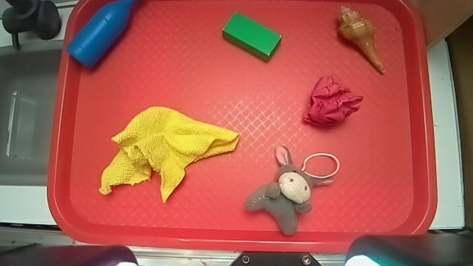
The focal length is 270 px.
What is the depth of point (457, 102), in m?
0.299
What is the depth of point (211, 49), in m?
0.311
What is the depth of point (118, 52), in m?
0.316
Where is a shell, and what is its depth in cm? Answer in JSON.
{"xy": [357, 29], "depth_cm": 28.3}
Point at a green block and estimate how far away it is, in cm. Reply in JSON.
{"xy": [254, 38], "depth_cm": 30.0}
